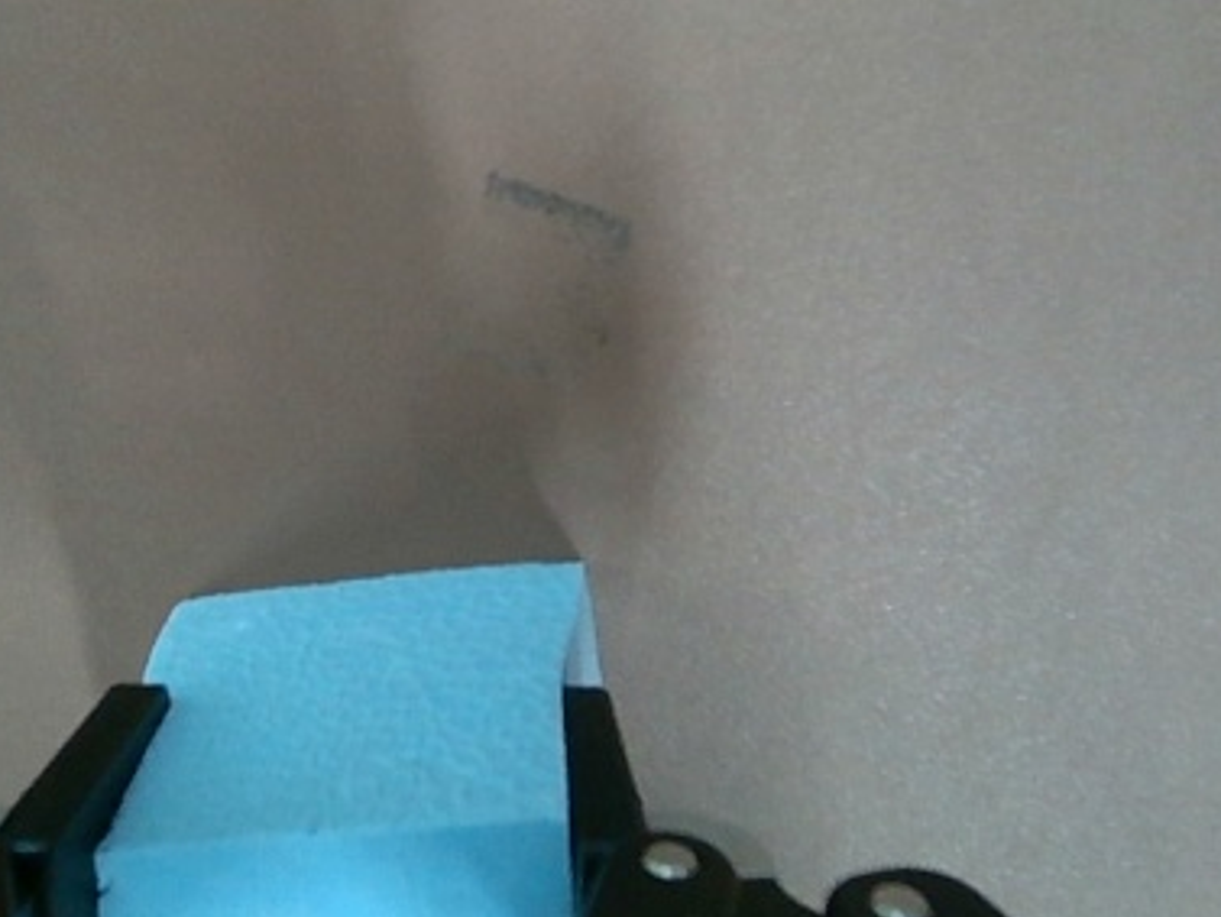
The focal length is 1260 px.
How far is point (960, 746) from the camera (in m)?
0.175
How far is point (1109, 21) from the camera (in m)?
0.151
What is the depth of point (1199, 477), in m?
0.163
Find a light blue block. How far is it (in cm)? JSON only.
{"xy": [338, 850], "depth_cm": 12.1}
